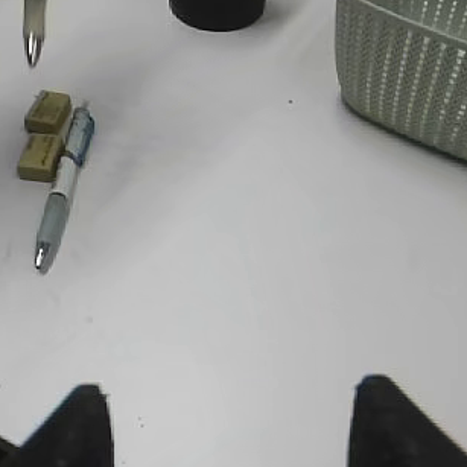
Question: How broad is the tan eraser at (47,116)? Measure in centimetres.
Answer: 2.5 cm

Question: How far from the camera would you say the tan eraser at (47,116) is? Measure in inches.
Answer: 19.3 in

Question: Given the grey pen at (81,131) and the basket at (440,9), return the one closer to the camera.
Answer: The grey pen

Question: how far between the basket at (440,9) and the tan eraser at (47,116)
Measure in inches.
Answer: 11.9 in

